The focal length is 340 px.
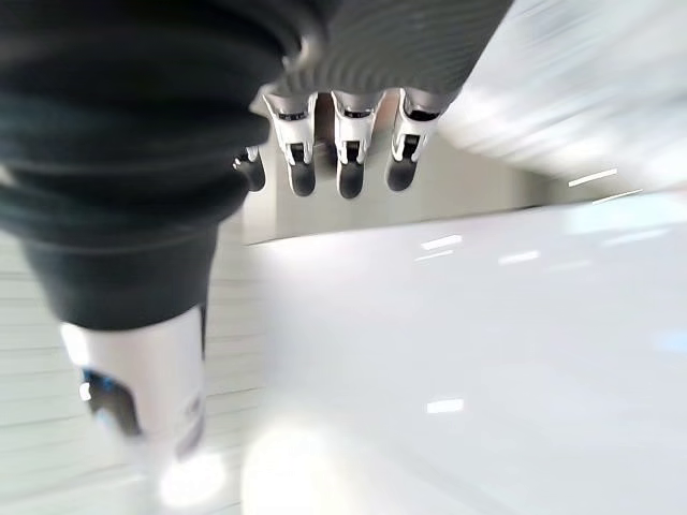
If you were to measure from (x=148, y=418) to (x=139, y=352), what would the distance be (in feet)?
0.063

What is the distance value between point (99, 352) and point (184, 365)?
1.6 cm

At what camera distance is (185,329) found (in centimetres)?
6.8

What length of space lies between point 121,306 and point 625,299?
1.203 feet

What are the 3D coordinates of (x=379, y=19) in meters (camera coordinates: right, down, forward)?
(0.010, -0.049, 0.066)

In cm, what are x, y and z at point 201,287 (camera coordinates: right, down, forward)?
(-2.6, 0.3, 6.9)

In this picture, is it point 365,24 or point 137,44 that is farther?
point 365,24

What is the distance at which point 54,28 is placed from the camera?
1.58 inches

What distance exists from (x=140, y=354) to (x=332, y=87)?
7.5 cm

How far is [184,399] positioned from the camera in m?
0.076

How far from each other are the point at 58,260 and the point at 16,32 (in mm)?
32

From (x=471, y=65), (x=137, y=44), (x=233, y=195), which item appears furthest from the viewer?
(x=471, y=65)

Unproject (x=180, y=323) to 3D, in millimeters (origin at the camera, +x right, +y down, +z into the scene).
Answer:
(-29, 10, 67)

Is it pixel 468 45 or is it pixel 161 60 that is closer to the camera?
pixel 161 60

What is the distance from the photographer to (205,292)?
0.072 metres

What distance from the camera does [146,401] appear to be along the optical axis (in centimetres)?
7.2

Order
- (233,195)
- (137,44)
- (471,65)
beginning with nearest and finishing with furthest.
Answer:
(137,44), (233,195), (471,65)

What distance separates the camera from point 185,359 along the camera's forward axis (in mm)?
72

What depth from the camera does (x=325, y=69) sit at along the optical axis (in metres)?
0.075

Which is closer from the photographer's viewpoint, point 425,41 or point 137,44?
point 137,44

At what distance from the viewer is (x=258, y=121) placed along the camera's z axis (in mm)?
63

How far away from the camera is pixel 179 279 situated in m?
0.062

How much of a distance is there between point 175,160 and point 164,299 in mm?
26
